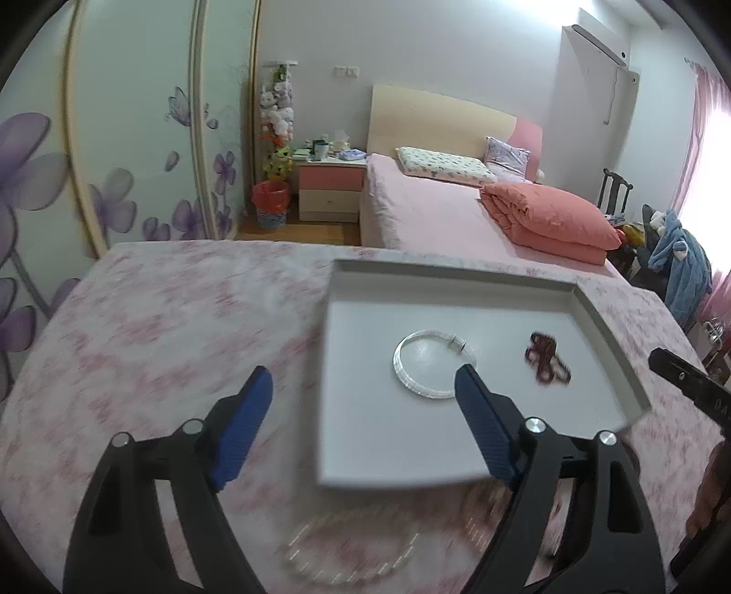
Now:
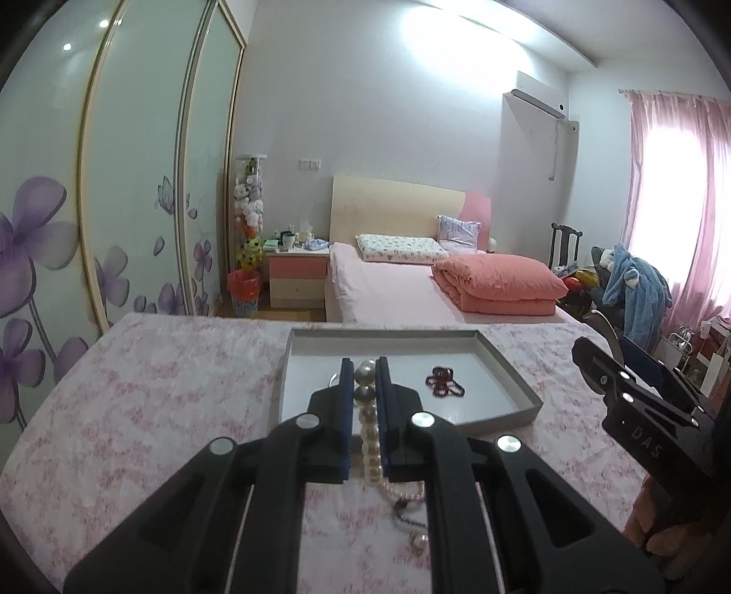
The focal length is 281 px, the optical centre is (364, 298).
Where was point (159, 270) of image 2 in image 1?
[172, 187]
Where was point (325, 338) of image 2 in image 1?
[381, 274]
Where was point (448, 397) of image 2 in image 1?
[553, 384]
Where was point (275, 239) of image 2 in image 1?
[307, 148]
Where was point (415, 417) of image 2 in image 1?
on the gripper
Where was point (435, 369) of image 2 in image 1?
[534, 336]
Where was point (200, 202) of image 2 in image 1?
[221, 112]
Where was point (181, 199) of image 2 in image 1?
[197, 111]
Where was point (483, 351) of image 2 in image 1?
[582, 315]
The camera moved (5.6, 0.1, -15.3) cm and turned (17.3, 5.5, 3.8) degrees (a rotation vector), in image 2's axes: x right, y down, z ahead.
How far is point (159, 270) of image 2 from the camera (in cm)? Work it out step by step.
Match in image 1: (172, 187)
Lens distortion: too large to triangulate
Depth ~ 111.6 cm
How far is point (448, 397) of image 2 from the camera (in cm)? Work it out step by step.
Match in image 1: (553, 384)
Lens distortion: too large to triangulate
Depth ~ 35.8 cm
